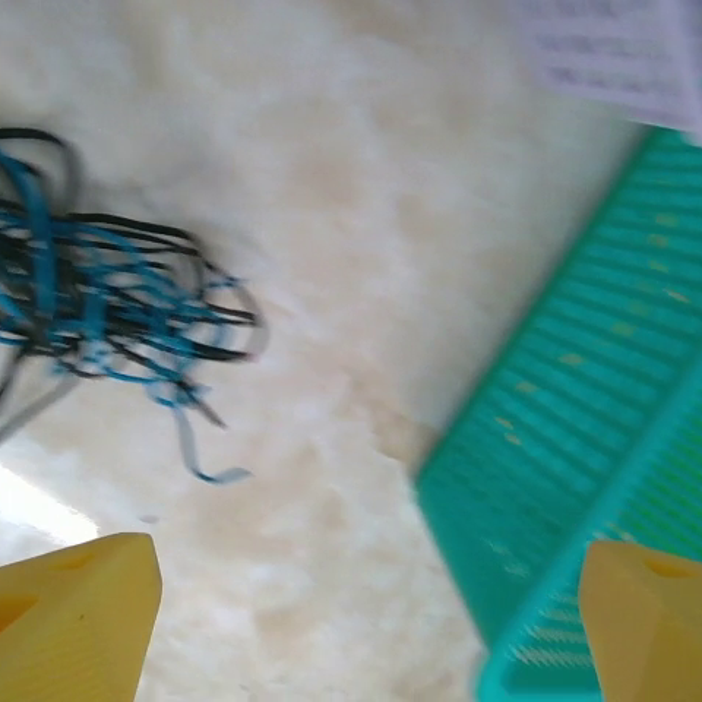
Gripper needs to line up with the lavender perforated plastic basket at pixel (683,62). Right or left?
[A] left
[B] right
B
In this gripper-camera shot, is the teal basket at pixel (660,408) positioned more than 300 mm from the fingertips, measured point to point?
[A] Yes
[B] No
B
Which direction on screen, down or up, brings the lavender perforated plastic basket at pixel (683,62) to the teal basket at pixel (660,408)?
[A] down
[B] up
A
